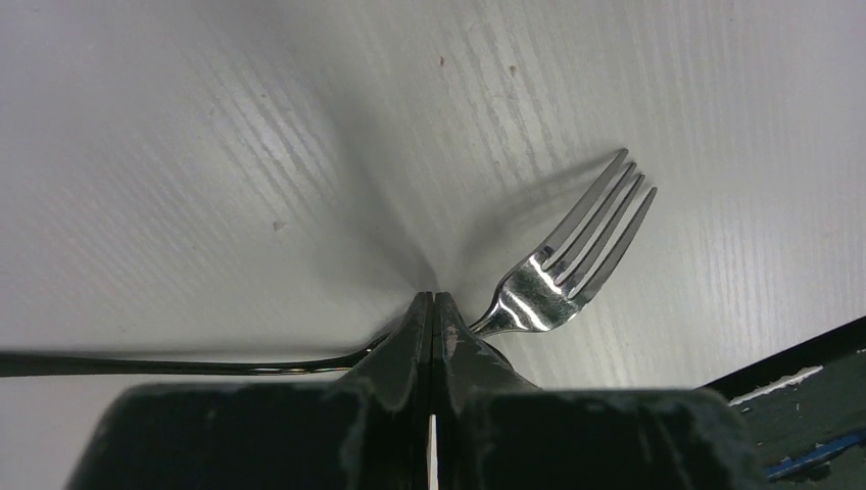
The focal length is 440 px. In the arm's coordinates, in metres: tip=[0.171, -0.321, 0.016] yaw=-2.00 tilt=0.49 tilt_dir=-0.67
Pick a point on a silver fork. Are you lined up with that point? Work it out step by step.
Silver fork: pixel (545, 290)
Where the gripper would land: (432, 292)
Gap right in the image ≈ 0.036 m
Gap up in the image ≈ 0.006 m
Image right, in the arm's axes = (cos(yaw), sin(yaw)) = (cos(-2.00), sin(-2.00)) = (-0.416, -0.909)
Image up, in the arm's axes = (-sin(yaw), cos(yaw)) = (0.909, -0.416)
Move = gap right × image right + gap up × image up = 0.036 × (-0.416, -0.909) + 0.006 × (0.909, -0.416) = (-0.010, -0.035) m
Target = tip + move = (0.171, -0.321) + (-0.010, -0.035) = (0.161, -0.356) m
Distance to move = √((-0.010)² + (-0.035)²) = 0.036 m
Lined up (within 0.02 m)? 0.036 ≥ 0.02, so no
